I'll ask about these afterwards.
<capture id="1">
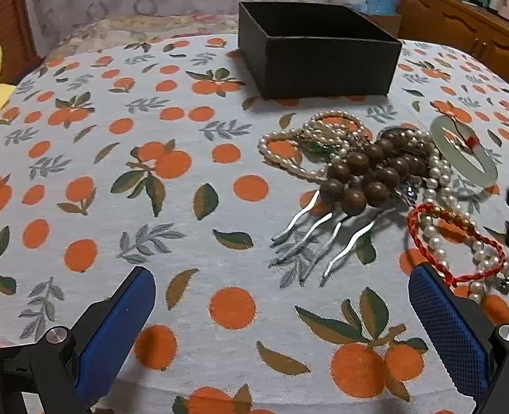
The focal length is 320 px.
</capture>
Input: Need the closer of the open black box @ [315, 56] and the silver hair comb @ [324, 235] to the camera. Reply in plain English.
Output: Should be the silver hair comb.
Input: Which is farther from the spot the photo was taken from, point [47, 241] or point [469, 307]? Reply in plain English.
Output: Point [47, 241] is further away.
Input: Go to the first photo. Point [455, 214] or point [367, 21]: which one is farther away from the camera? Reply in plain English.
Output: Looks like point [367, 21].
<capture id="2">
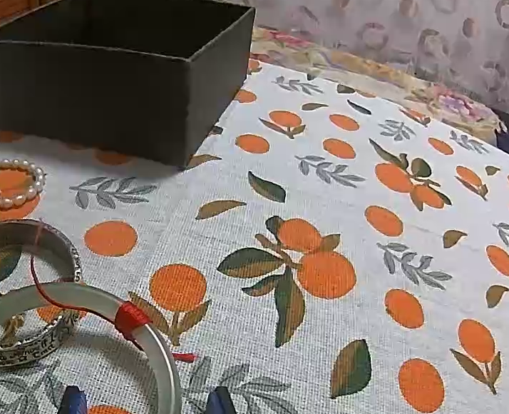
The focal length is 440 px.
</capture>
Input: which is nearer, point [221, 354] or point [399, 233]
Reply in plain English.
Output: Point [221, 354], I think.
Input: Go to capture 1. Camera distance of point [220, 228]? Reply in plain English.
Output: That's 0.171m.
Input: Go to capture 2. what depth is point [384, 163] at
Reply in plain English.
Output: About 0.257m from the camera.
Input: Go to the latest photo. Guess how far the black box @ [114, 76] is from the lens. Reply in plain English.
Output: Its depth is about 0.188m.
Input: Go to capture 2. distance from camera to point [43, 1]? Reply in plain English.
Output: The depth is 1.249m.
